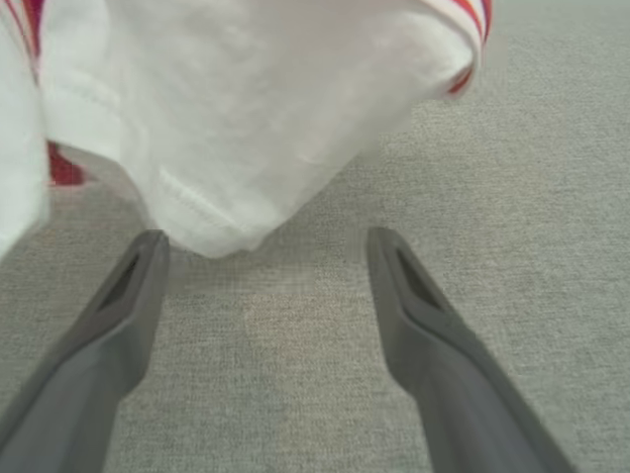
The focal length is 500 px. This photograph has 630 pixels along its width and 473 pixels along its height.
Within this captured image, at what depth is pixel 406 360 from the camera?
0.09 metres

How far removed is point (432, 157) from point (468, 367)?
18.9 centimetres

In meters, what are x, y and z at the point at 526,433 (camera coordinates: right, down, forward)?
(0.027, 0.025, 0.070)

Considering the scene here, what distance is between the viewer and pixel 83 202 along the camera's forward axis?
9.08 inches

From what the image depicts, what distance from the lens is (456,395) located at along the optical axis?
0.08 metres

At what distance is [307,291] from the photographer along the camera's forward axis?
0.20 metres

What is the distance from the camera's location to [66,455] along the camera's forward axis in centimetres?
6.4

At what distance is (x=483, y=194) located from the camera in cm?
23.8

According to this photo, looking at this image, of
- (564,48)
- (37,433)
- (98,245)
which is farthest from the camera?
(564,48)

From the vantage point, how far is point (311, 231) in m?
0.22

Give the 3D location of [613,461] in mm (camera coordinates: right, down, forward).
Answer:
(89, 67, 164)

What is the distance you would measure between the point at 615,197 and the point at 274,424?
183 millimetres

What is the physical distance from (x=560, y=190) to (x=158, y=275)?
0.21 metres

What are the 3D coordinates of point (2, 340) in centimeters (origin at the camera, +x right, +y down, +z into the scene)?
(-12.1, 4.1, 18.1)

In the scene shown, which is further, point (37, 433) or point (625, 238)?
point (625, 238)

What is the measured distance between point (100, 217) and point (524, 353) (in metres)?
0.18

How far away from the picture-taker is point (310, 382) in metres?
0.17

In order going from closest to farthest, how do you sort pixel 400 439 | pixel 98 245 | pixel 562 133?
pixel 400 439, pixel 98 245, pixel 562 133

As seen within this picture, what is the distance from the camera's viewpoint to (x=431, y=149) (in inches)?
10.25

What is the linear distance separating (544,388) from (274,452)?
0.09 metres

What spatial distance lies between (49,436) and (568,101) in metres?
0.31

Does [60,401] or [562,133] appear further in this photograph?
[562,133]

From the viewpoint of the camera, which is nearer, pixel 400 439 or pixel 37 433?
pixel 37 433
